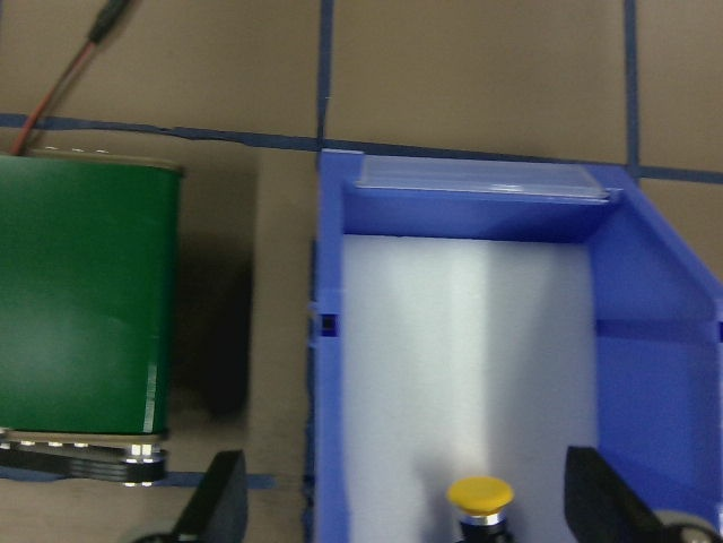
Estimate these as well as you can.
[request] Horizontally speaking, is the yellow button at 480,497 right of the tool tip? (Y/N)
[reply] Y.
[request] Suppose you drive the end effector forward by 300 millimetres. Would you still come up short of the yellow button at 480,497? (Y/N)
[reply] N.
